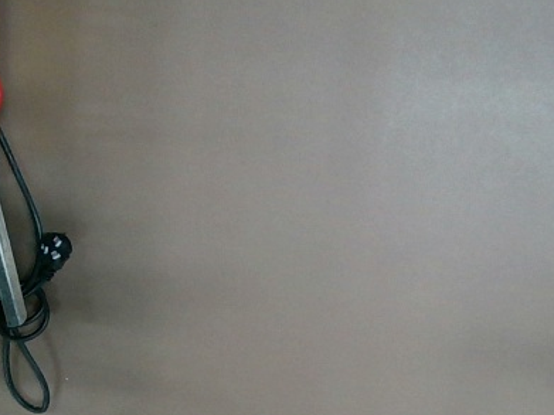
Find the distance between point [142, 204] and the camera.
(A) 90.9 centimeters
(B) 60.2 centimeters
B
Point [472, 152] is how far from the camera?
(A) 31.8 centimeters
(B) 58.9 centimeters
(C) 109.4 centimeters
B
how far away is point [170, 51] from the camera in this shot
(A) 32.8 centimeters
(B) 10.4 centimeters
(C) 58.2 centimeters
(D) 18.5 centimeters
C
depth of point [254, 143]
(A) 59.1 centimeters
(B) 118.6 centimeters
A
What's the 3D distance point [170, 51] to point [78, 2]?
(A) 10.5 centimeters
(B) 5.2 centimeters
A
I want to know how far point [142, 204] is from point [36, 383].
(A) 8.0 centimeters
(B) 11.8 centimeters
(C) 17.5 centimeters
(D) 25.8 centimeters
D
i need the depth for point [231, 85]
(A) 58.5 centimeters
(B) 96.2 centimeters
A
